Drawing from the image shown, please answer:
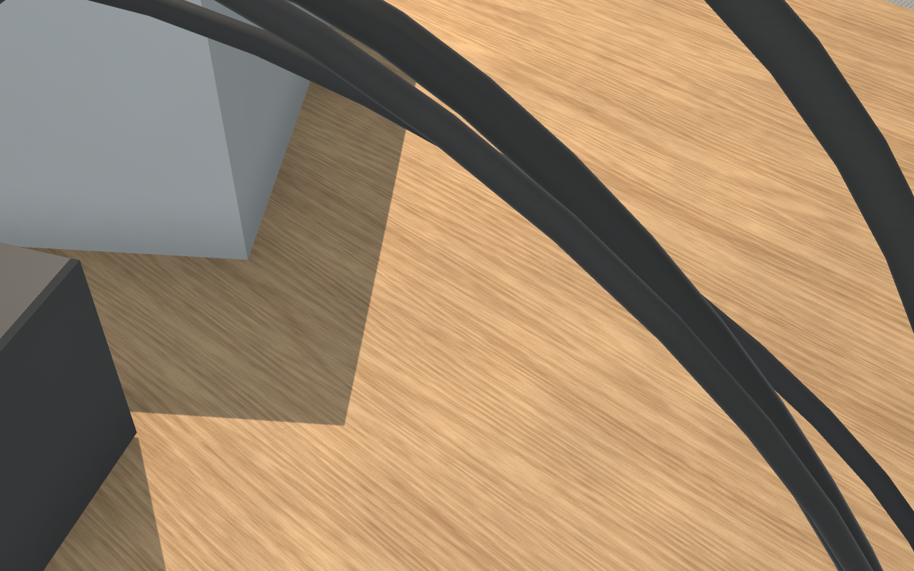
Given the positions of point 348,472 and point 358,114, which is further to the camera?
point 358,114

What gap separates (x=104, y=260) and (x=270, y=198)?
0.310 feet

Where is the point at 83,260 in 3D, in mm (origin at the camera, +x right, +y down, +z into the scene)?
(-193, -13, 529)

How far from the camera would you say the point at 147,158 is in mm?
491

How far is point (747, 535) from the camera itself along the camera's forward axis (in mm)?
409

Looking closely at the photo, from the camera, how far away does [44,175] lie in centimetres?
50.3

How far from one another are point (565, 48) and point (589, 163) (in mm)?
131

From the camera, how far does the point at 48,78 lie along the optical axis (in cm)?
46.4

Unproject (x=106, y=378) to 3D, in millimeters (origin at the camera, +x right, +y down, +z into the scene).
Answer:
(-141, 37, 411)

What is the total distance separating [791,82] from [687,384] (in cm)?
28.0

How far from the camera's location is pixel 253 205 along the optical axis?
0.536m

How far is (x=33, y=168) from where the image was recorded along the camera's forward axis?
0.500 m

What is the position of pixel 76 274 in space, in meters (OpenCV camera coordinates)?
(-0.140, -0.004, 0.376)

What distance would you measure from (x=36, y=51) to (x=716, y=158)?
36.8 cm

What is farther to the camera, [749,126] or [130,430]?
[749,126]

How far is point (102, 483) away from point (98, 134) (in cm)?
16.6

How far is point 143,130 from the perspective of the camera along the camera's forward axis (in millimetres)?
479

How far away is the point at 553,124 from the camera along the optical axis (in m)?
0.622

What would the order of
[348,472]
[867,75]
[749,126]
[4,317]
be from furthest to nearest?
[867,75]
[749,126]
[348,472]
[4,317]

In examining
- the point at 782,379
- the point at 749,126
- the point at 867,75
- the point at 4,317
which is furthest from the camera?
the point at 867,75

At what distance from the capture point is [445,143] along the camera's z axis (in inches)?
6.09

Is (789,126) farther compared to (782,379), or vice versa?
(789,126)

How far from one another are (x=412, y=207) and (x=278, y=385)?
0.142m
